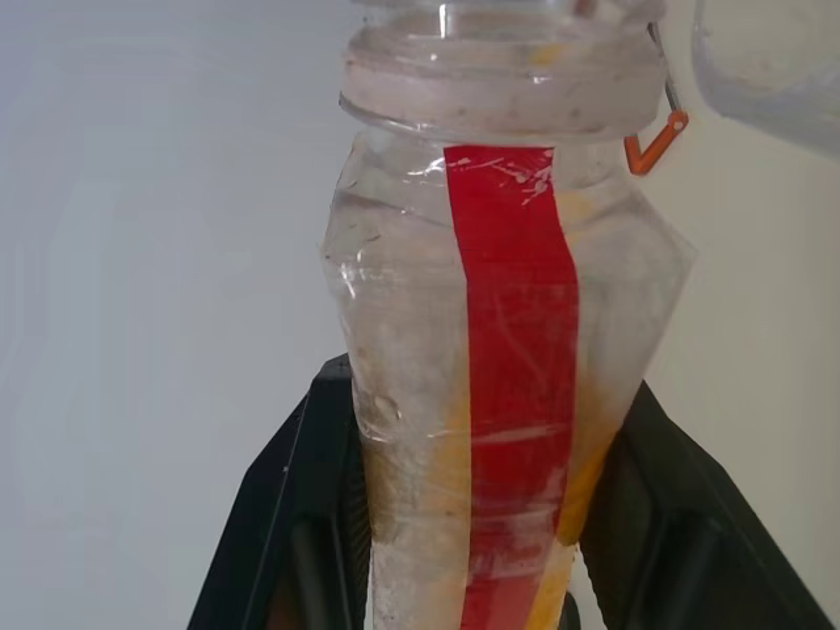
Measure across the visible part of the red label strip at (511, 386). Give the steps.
Real size ≈ 1.2 cm
Endpoints: (470, 388), (573, 385)
Size in pixels = √((573 − 470)² + (388 − 385)²) = 103 px
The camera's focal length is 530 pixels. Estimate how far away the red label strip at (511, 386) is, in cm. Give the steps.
Depth = focal length × real size ÷ size in pixels = 530 × 1.2 ÷ 103 = 6.2 cm
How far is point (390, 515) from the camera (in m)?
0.072
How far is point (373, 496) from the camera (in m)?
0.073
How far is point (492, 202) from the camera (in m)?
0.062
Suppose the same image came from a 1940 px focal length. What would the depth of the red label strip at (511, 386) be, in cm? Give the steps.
Depth = focal length × real size ÷ size in pixels = 1940 × 1.2 ÷ 103 = 22.6 cm
